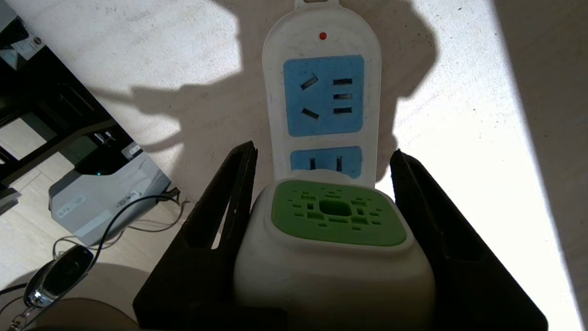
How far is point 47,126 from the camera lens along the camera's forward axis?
2.348 ft

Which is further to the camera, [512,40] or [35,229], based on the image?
[35,229]

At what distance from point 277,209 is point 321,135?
8.4 cm

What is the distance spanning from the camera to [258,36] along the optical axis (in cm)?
16.5

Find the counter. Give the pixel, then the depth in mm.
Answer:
(472, 138), 195 mm

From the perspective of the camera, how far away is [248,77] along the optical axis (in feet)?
0.57

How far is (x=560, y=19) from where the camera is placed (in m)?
0.17

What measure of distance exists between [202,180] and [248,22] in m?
0.10

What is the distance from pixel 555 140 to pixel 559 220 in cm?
6.9

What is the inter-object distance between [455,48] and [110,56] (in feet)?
0.61

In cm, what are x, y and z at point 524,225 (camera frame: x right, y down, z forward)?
(16.8, 4.4, 22.6)

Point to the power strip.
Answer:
[322, 98]

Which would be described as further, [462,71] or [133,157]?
[133,157]

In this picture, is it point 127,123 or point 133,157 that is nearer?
point 127,123

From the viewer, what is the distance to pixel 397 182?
0.12 meters

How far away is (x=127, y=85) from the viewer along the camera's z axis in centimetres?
17.7

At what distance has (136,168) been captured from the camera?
0.79 m

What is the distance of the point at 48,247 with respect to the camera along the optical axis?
1209 mm

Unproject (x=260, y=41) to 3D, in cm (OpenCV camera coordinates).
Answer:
(-1.7, -6.5, 16.6)
